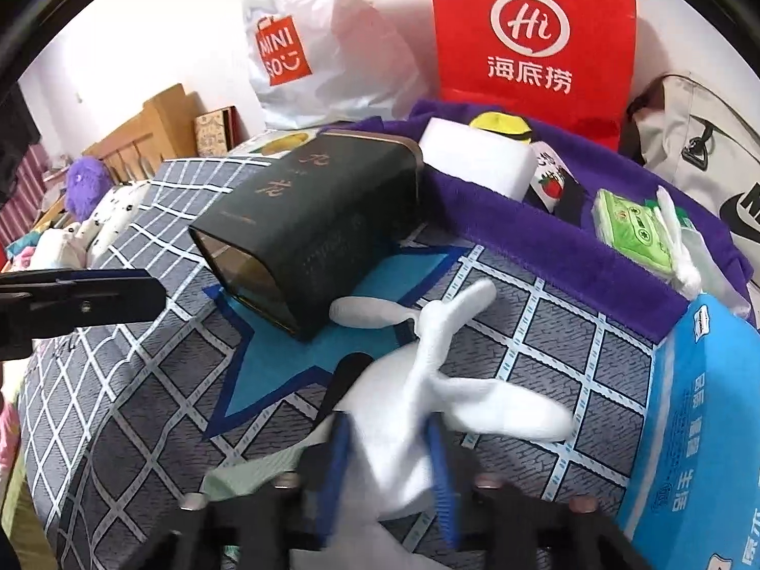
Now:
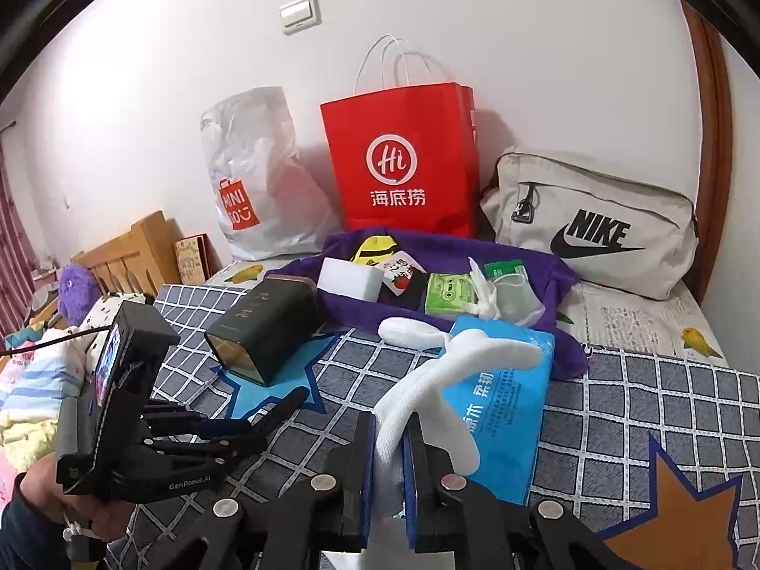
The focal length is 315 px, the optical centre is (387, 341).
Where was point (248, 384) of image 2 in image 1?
[269, 331]
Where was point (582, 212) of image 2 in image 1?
[758, 186]
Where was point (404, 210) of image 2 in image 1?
[536, 92]
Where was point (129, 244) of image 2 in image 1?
[142, 125]
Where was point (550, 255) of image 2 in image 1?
[720, 221]
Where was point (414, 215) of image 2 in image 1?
[549, 102]
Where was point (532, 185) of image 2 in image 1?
[708, 125]
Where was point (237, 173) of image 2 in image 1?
[285, 7]
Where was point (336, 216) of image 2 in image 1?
[424, 84]
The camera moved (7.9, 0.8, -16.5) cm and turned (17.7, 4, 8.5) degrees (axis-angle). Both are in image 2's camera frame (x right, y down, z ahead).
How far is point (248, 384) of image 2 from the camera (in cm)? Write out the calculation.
Same point in image 1: (269, 331)
Lens distortion: too large to triangulate
Estimated depth ~ 31.8 cm
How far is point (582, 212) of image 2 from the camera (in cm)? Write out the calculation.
Same point in image 1: (758, 186)
Lens distortion: too large to triangulate
Estimated depth ~ 34.4 cm
